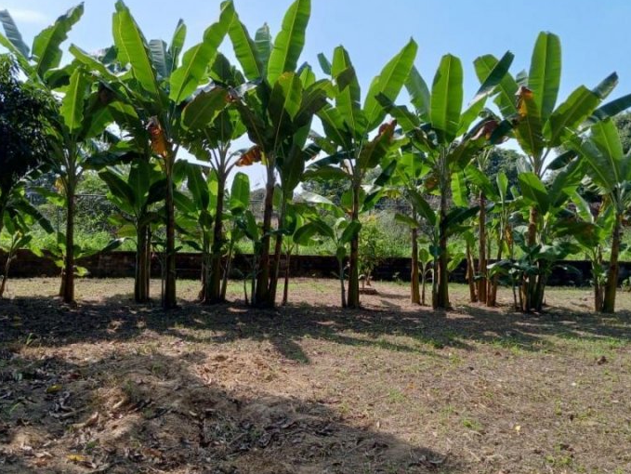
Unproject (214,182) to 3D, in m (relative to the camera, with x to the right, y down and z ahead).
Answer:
(-1.73, -0.93, 8.98)

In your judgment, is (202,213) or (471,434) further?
(202,213)

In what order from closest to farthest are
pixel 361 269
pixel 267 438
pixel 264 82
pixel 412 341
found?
pixel 267 438, pixel 412 341, pixel 264 82, pixel 361 269

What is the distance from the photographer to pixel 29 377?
13.7 feet

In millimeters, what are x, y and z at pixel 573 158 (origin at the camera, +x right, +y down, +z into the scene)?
(4385, -1331, 9117)

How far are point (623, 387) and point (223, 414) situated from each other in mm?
3362

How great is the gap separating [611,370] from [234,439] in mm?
3740

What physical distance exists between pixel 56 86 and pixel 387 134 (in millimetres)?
4977

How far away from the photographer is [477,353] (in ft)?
18.2

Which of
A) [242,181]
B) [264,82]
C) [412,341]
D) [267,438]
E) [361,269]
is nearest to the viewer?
[267,438]

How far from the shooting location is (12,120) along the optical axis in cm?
614

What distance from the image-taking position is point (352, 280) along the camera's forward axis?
865cm

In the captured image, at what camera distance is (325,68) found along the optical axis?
884cm

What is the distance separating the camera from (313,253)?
554 inches

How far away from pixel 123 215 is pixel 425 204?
16.5ft

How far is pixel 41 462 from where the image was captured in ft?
9.16

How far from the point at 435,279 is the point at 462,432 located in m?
5.57

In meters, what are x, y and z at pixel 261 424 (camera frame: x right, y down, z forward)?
(-0.36, 1.24, 3.43)

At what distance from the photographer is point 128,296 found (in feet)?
29.7

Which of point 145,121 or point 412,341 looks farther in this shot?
point 145,121

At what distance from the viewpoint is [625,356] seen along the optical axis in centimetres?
561

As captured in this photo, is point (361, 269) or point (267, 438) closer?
point (267, 438)

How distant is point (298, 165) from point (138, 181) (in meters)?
2.43
